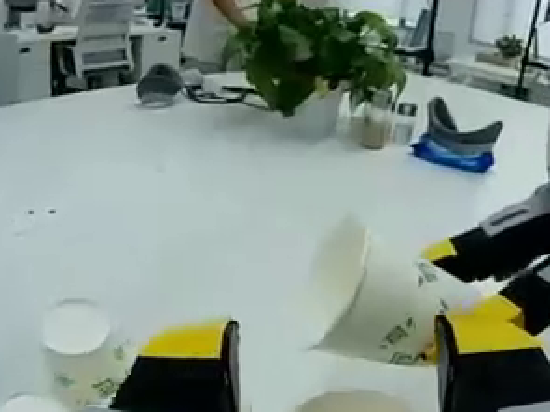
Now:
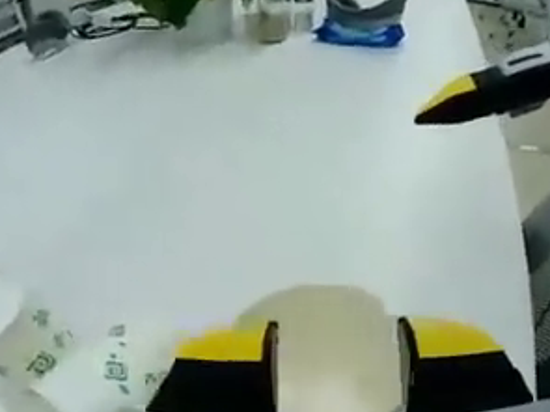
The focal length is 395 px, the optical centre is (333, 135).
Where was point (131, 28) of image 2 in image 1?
[239, 102]
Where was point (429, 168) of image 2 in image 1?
hidden
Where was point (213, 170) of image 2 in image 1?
[296, 261]
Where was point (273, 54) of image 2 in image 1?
[369, 160]
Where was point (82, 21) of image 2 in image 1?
[193, 82]
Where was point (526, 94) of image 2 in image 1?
moved
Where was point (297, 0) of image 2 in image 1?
[400, 112]
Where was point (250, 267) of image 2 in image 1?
[311, 354]
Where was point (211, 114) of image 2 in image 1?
[303, 208]
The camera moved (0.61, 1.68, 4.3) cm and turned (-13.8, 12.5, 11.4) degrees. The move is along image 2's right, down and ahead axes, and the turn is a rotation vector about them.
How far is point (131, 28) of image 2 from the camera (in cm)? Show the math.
Same point in image 1: (239, 102)
Lens distortion: too large to triangulate
Depth by eye ≈ 89.2 cm
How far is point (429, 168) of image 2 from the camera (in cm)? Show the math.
Same point in image 1: hidden, so can't triangulate
Depth by eye ≈ 41.7 cm
